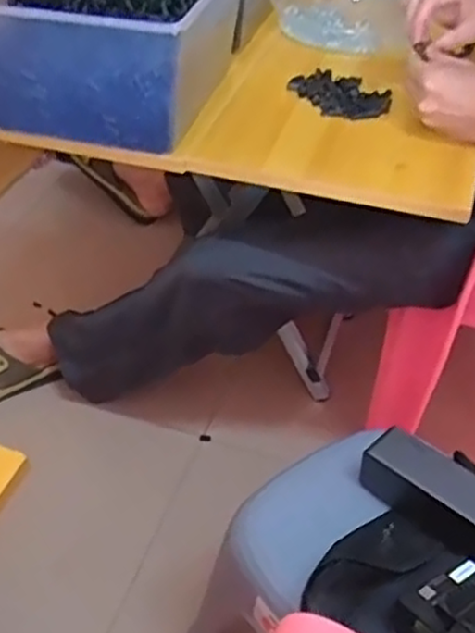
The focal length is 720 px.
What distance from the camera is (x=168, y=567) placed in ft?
3.40

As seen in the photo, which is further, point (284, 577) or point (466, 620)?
point (284, 577)

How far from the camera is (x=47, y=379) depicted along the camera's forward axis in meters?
1.24

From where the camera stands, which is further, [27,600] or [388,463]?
[27,600]

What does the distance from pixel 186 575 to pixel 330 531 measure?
436mm

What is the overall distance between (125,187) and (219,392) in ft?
2.08

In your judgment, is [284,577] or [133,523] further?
[133,523]

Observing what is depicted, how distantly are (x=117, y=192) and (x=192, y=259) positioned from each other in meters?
0.79

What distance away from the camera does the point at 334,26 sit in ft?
3.54

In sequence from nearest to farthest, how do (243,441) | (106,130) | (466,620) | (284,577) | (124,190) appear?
1. (466,620)
2. (284,577)
3. (106,130)
4. (243,441)
5. (124,190)

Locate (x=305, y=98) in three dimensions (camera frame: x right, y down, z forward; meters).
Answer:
(0.081, -0.265, 0.922)

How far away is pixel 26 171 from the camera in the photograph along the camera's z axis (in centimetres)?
158.8

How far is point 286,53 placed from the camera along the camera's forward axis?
1.03 metres

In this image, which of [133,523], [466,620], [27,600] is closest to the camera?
[466,620]

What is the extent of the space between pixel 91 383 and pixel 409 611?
70.0cm

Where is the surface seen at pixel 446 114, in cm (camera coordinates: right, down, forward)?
(22.5, -21.6, 82.0)

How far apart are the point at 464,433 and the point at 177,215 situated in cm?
78.1

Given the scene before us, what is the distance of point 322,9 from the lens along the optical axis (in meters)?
1.12

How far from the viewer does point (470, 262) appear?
85.8cm

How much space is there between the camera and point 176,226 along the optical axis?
166.9 centimetres

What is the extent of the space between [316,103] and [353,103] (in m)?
0.04

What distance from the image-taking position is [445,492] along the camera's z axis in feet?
2.14

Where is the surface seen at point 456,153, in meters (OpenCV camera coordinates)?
(0.241, -0.178, 0.833)
